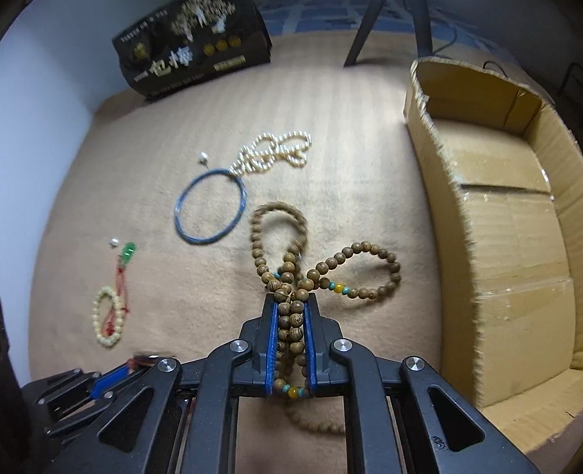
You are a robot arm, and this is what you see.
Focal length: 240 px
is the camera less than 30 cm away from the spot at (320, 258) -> yes
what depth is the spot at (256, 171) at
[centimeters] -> 19.4 cm
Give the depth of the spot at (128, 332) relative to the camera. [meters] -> 0.165 m
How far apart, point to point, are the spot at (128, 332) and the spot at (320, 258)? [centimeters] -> 18.5 cm
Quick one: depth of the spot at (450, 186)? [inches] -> 3.6 in
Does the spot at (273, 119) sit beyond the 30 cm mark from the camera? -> no
